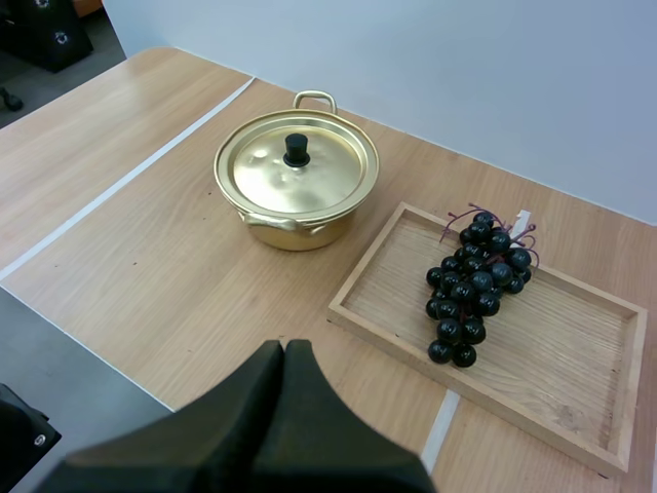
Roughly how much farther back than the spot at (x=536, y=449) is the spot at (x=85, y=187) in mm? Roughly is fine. 165 millimetres.
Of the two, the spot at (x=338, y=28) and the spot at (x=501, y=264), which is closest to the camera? The spot at (x=501, y=264).
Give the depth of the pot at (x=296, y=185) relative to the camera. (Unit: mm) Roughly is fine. 391 millimetres.
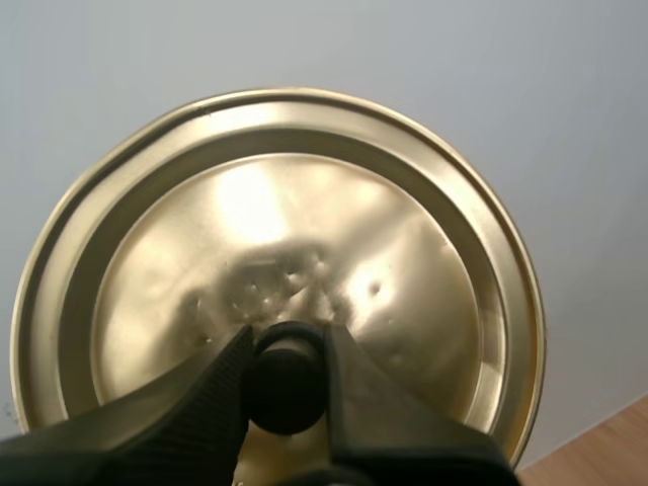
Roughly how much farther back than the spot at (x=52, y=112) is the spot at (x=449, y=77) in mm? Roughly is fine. 41 millimetres.
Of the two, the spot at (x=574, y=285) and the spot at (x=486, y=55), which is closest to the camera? The spot at (x=486, y=55).
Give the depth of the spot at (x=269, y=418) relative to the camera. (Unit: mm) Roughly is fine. 111 millimetres.
